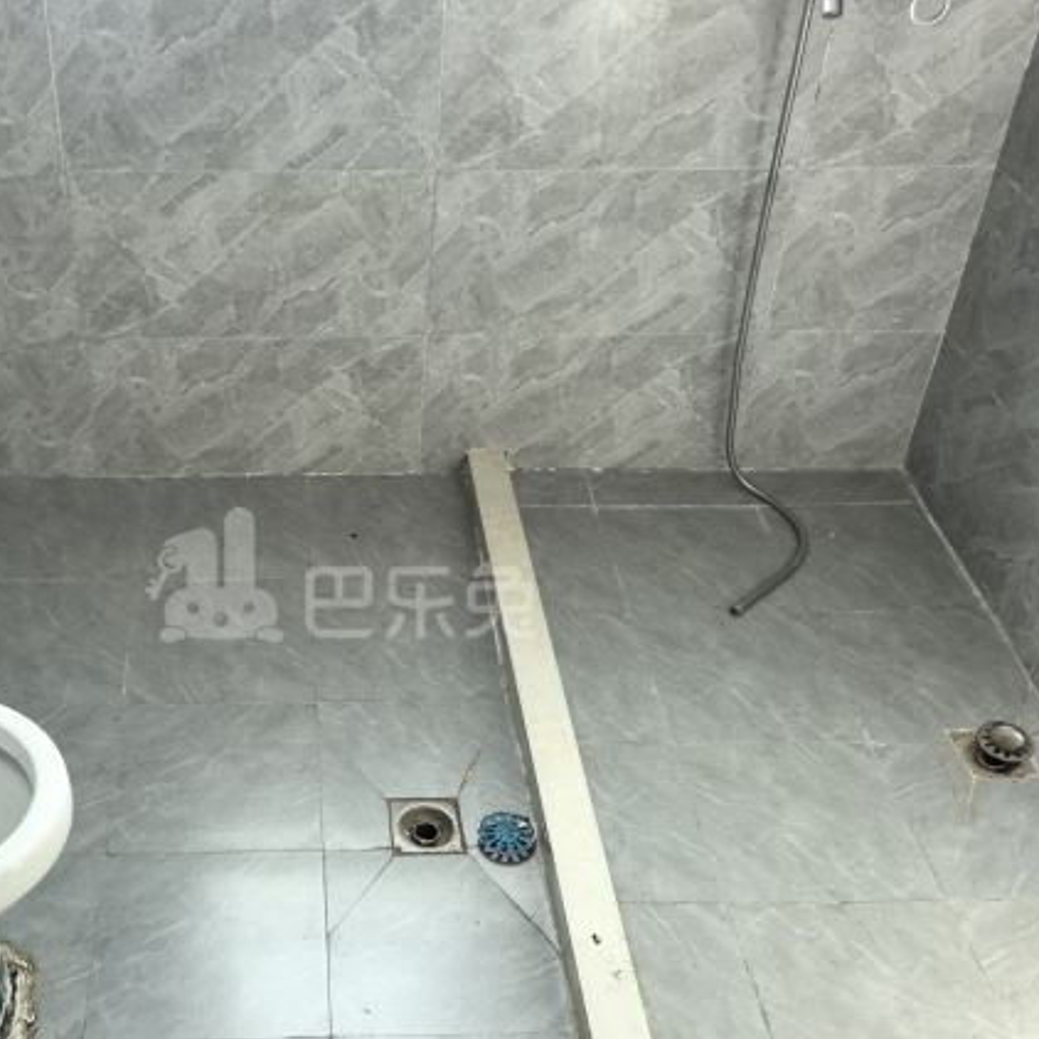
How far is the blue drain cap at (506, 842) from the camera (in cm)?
184.8
